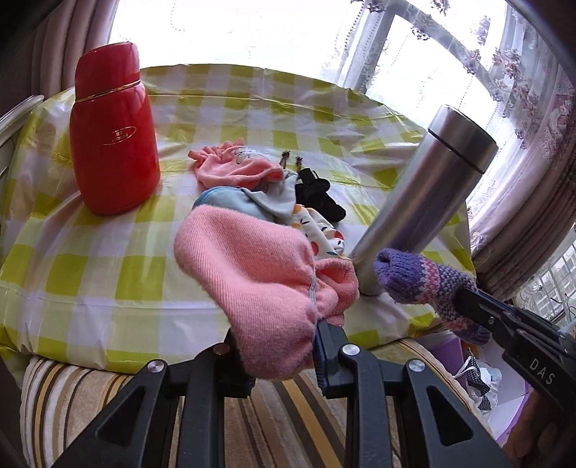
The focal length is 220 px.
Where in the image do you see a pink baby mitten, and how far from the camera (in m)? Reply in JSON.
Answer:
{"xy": [234, 166], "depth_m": 0.330}

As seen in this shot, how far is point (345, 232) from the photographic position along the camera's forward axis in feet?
1.055

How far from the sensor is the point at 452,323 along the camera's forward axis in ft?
0.408

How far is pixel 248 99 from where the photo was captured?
0.439m

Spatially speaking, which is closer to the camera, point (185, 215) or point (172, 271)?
point (172, 271)

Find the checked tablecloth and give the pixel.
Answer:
(90, 259)

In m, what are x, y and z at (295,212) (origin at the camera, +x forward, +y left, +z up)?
(0.285, -0.014, 0.047)

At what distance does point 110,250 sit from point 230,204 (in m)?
0.162

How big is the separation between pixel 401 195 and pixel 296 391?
0.618 feet

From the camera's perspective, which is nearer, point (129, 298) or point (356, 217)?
point (129, 298)

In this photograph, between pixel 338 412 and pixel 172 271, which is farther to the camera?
pixel 172 271

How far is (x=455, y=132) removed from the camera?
10.8cm

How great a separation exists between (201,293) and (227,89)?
483 mm

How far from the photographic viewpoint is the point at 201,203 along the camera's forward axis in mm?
211

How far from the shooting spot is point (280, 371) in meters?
0.073

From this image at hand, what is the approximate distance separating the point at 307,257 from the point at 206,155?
32.0 cm

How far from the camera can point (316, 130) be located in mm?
489

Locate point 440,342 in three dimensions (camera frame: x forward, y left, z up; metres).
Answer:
(0.258, -0.242, -0.145)

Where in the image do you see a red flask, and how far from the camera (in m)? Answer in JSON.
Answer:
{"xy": [115, 144], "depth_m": 0.179}

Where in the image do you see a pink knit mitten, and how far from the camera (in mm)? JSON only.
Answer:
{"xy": [252, 284], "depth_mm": 88}

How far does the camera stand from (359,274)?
24.3 cm
